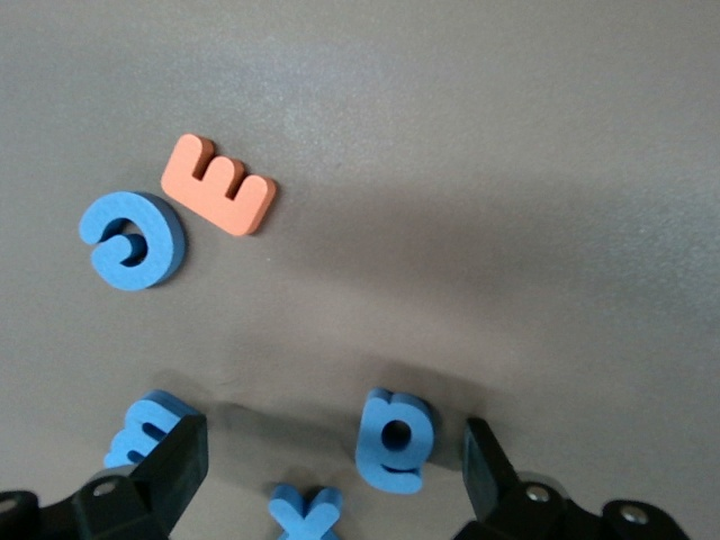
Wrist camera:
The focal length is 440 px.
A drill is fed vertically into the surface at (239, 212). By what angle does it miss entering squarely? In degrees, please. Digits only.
2
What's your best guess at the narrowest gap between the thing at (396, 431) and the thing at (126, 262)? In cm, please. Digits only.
7
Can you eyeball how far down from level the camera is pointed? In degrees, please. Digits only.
76
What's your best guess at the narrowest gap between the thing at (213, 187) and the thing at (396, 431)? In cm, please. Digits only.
6
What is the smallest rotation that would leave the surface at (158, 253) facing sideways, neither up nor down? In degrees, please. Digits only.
90
